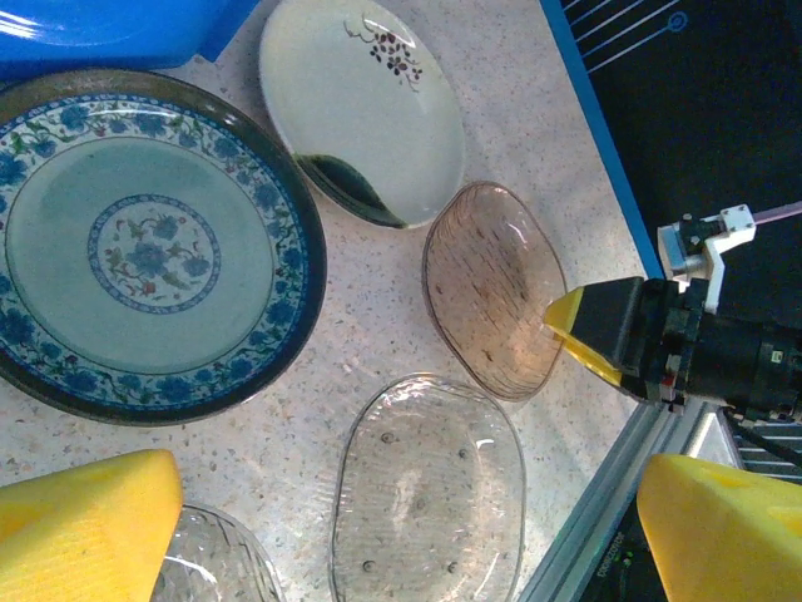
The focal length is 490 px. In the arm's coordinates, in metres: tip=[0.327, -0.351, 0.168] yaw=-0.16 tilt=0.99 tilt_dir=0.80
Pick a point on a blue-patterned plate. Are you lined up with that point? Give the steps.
Blue-patterned plate: pixel (163, 262)
Spot straight below the gripper: (173, 456)
Offset right in the image ≈ -0.016 m
Offset up in the image ≈ 0.082 m
Image right, in the arm's axes = (cos(yaw), sin(yaw)) = (cos(-0.16), sin(-0.16)) = (0.987, -0.159)
Image up, in the arm's axes = (-sin(yaw), cos(yaw)) = (0.159, 0.987)
Move = offset right * image right + offset up * image up = -0.016 * (0.987, -0.159) + 0.082 * (0.159, 0.987) = (-0.003, 0.083) m
New position = tip + move = (0.327, -0.351) + (-0.003, 0.083) = (0.324, -0.268) m
Length of the move = sqrt((-0.003)^2 + 0.083^2) = 0.083 m
Lined up (within 0.02 m)? 0.083 >= 0.02, so no
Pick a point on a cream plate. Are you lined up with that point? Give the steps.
Cream plate: pixel (364, 105)
Spot straight below the gripper: (173, 456)
Offset right in the image ≈ 0.086 m
Offset up in the image ≈ 0.213 m
Image right, in the arm's axes = (cos(yaw), sin(yaw)) = (cos(-0.16), sin(-0.16)) = (0.987, -0.159)
Image up, in the arm's axes = (-sin(yaw), cos(yaw)) = (0.159, 0.987)
Move = offset right * image right + offset up * image up = 0.086 * (0.987, -0.159) + 0.213 * (0.159, 0.987) = (0.119, 0.197) m
New position = tip + move = (0.327, -0.351) + (0.119, 0.197) = (0.446, -0.154) m
Length of the move = sqrt(0.119^2 + 0.197^2) = 0.230 m
Lined up (within 0.02 m)? 0.230 >= 0.02, so no
